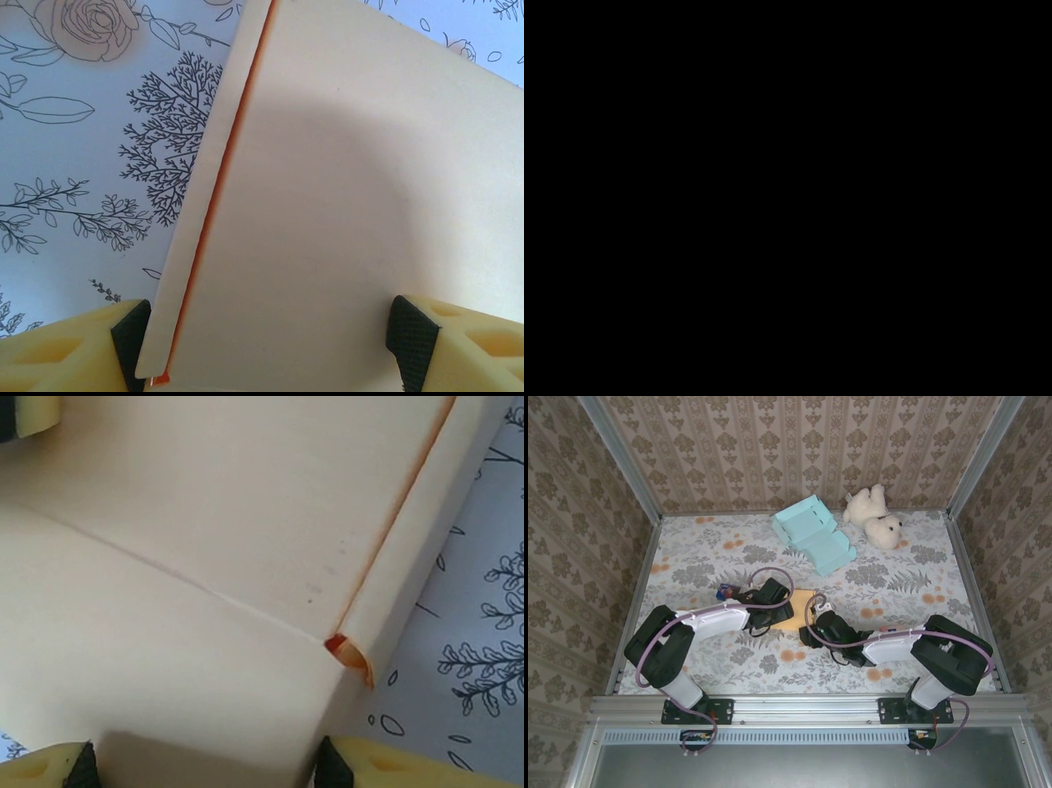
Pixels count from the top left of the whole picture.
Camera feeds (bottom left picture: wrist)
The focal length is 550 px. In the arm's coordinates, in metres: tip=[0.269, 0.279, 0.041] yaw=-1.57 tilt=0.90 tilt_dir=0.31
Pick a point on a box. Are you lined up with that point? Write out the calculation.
Box: at (211, 754)
Spot straight below the gripper: (208, 765)
Gap right in the picture ≈ 0.003 m
Gap up in the picture ≈ 0.002 m
Picture right, in the arm's axes = (cos(yaw), sin(yaw)) = (cos(-1.57), sin(-1.57)) = (0.001, -1.000)
Picture up, in the arm's axes = (-sin(yaw), cos(yaw)) = (1.000, 0.001)
Move = gap right × picture right + gap up × picture up = 0.003 × (0.001, -1.000) + 0.002 × (1.000, 0.001) = (0.002, -0.003) m
Goal = tip + move = (0.269, 0.279) + (0.002, -0.003) = (0.271, 0.276) m
Distance to move = √(0.002² + (-0.003)²) = 0.004 m
Lined up (within 0.02 m)? 0.004 < 0.02, so yes
